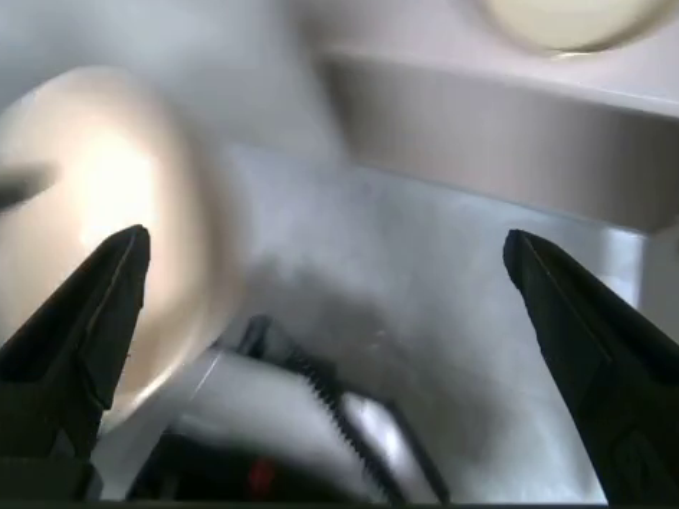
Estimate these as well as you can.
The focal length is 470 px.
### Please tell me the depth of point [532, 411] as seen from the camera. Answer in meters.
0.714 meters.

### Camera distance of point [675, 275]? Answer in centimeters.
51.8 centimeters.

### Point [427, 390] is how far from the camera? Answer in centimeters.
74.9 centimeters.

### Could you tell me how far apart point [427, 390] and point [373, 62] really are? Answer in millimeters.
514 millimeters.

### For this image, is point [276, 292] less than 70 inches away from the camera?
Yes.

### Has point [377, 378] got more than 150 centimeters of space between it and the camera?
No.

